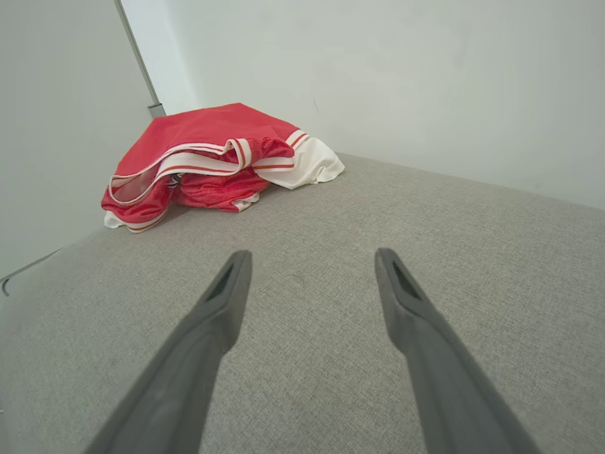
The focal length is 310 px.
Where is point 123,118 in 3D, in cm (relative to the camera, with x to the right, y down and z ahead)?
(-54.8, -33.5, 97.2)

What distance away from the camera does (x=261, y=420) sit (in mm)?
175

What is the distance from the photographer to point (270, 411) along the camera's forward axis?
177mm

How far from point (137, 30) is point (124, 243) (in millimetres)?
850

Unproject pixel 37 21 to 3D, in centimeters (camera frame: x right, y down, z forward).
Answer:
(-67.0, -51.9, 77.7)

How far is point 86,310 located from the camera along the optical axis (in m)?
0.296

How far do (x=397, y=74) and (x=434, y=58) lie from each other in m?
0.071

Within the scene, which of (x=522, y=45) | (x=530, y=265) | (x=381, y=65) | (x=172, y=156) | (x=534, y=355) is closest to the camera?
(x=534, y=355)

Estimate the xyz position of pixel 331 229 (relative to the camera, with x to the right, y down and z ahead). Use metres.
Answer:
(0.028, 0.003, 0.300)

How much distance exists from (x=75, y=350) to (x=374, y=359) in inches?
9.62

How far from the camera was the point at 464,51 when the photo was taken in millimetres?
441

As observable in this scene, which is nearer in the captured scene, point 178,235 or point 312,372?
point 312,372

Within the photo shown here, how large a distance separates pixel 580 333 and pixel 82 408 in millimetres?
327

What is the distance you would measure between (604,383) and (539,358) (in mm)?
32

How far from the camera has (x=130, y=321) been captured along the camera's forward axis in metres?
0.266

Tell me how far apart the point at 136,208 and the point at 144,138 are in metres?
0.111

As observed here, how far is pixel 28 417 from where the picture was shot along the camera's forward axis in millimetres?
227

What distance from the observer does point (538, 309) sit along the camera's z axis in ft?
0.618

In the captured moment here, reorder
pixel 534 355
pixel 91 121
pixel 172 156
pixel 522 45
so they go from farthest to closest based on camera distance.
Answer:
pixel 91 121, pixel 522 45, pixel 172 156, pixel 534 355

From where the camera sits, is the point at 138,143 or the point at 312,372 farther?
the point at 138,143

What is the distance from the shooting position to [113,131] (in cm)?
96.5

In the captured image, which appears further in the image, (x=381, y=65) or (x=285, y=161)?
(x=381, y=65)

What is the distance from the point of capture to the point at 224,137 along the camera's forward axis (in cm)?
36.0
